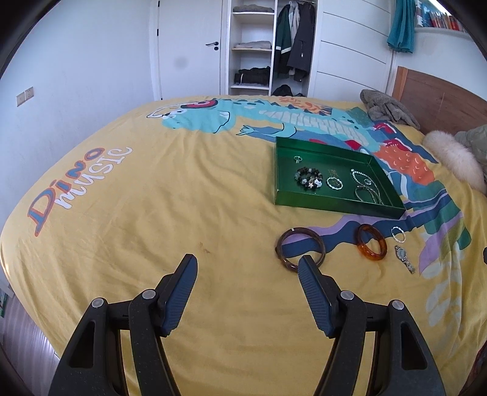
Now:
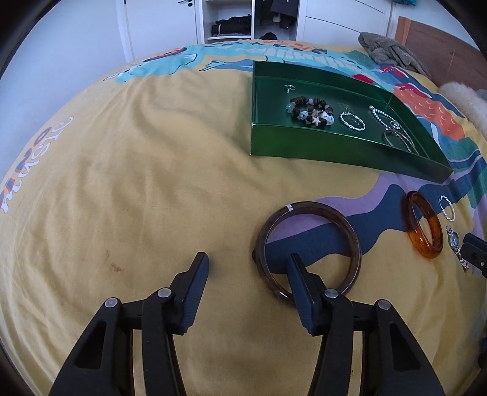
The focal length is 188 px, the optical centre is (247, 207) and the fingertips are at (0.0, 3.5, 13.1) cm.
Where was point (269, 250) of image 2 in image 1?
[283, 248]
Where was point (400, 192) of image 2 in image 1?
[356, 225]
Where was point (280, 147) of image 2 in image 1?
[289, 201]
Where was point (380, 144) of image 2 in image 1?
[348, 200]
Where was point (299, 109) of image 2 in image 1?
[301, 177]
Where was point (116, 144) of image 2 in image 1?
[191, 185]
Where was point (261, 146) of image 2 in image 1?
[280, 200]
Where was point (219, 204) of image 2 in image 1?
[260, 227]
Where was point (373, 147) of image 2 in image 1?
[343, 201]
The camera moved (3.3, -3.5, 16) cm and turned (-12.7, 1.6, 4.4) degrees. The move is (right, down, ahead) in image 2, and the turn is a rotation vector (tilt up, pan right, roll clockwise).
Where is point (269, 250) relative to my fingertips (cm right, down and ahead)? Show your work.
In image 1: (283, 248)
Lens distortion: small
Corrected for the turn = (283, 248) rotated by (12.7, -1.6, -4.4) degrees = (278, 203)
Parallax in y = 203 - 250 = -47 px
Pixels from centre = 203 - 207 = -4 px
Depth = (focal length · move down - pixels from centre · move ahead) / parallax = (188 · (-3.5) - (-4) · 16) / (-47) = (-658 - (-64)) / (-47) = -594 / (-47) = 12.6 cm
Right of the camera = (x - centre x) · depth / focal length = (269 - 247) · 12.6 / 188 = 1.5 cm
Down from the camera = (y - centre y) · depth / focal length = (250 - 207) · 12.6 / 188 = 2.9 cm
Offset = (right, down, depth) - fingertips = (1.5, 2.9, 12.6) - (0.0, 3.5, 13.1) = (1.5, -0.6, -0.5) cm
Would the fingertips close on that exact spot? yes
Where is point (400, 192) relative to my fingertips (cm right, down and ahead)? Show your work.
In image 1: (356, 225)
Lens distortion: too large to triangulate
Estimated depth ≈ 14.3 cm
Right of the camera ≈ 15.5 cm
Down from the camera ≈ -1.5 cm
Offset = (right, down, depth) - fingertips = (15.5, -1.5, 14.3) - (0.0, 3.5, 13.1) = (15.5, -5.0, 1.2) cm
Would the fingertips close on that exact spot? no
